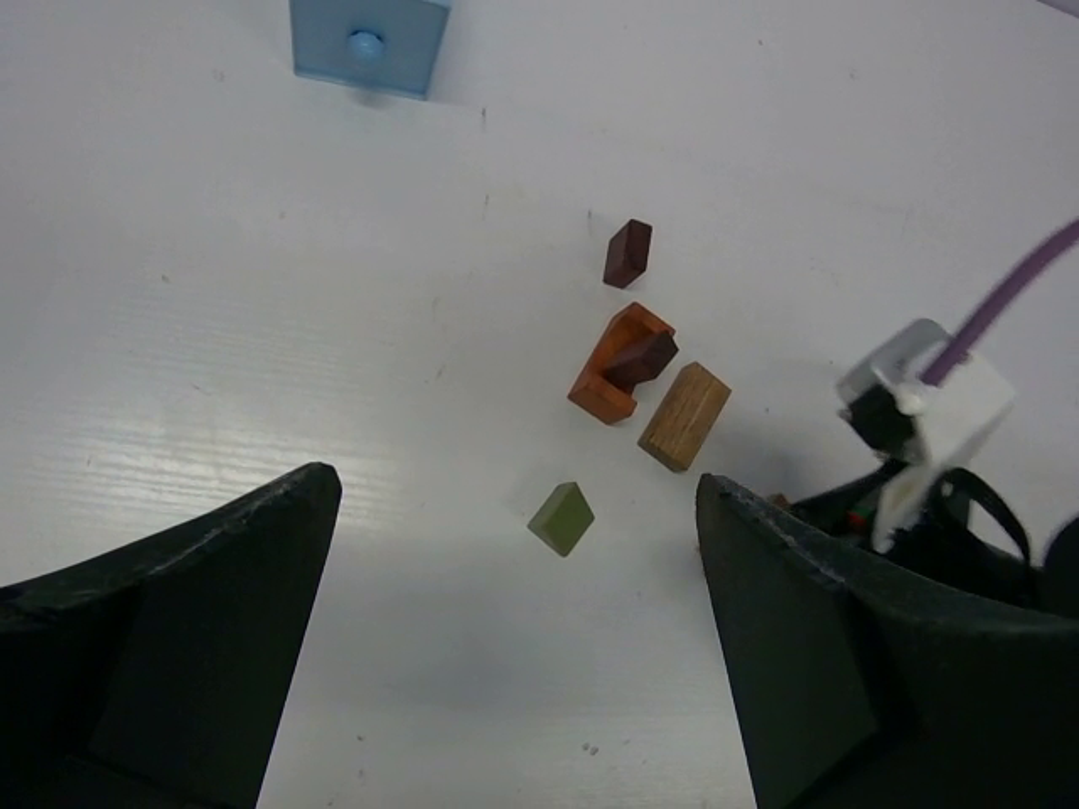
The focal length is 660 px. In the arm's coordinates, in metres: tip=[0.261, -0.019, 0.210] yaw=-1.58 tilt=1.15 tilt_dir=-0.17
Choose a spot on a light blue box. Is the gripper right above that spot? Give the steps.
Light blue box: at (358, 42)
Spot straight below the gripper: (401, 531)
Gap right in the image ≈ -0.041 m
Gap up in the image ≈ 0.237 m
Image right, in the arm's axes = (cos(yaw), sin(yaw)) = (cos(-1.58), sin(-1.58)) = (-0.009, -1.000)
Image up, in the arm's axes = (-sin(yaw), cos(yaw)) = (1.000, -0.009)
Move = gap right × image right + gap up × image up = -0.041 × (-0.009, -1.000) + 0.237 × (1.000, -0.009) = (0.237, 0.039) m
New position = tip + move = (0.261, -0.019) + (0.237, 0.039) = (0.498, 0.020) m
Distance to move = √(0.237² + 0.039²) = 0.240 m
Lined up (within 0.02 m)? 0.240 ≥ 0.02, so no
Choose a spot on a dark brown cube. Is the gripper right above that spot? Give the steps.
Dark brown cube: at (628, 253)
Spot straight below the gripper: (401, 531)
Gap right in the image ≈ 0.112 m
Gap up in the image ≈ 0.154 m
Image right, in the arm's axes = (cos(yaw), sin(yaw)) = (cos(-1.58), sin(-1.58)) = (-0.009, -1.000)
Image up, in the arm's axes = (-sin(yaw), cos(yaw)) = (1.000, -0.009)
Move = gap right × image right + gap up × image up = 0.112 × (-0.009, -1.000) + 0.154 × (1.000, -0.009) = (0.153, -0.113) m
New position = tip + move = (0.261, -0.019) + (0.153, -0.113) = (0.414, -0.132) m
Distance to move = √(0.153² + (-0.113)²) = 0.190 m
Lined up (within 0.02 m)? 0.190 ≥ 0.02, so no
